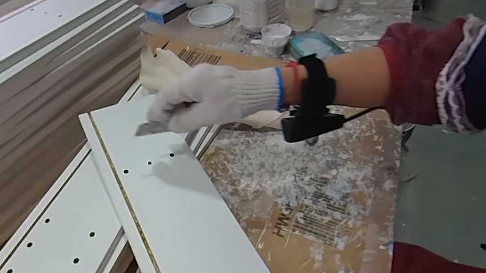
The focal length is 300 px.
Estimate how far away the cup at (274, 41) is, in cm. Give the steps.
Edges: (276, 23), (276, 56)
Actual span ≈ 7.6 cm
Span in the image = 56 - 23 = 33 px
Distance from the camera = focal length · actual span / span in the image = 300 · 7.6 / 33 = 69.1 cm
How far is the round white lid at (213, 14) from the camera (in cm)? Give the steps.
Edges: (188, 20), (234, 9)
Actual span ≈ 13.2 cm
Span in the image = √((234 - 188)² + (20 - 9)²) = 47 px
Distance from the camera = focal length · actual span / span in the image = 300 · 13.2 / 47 = 84.3 cm
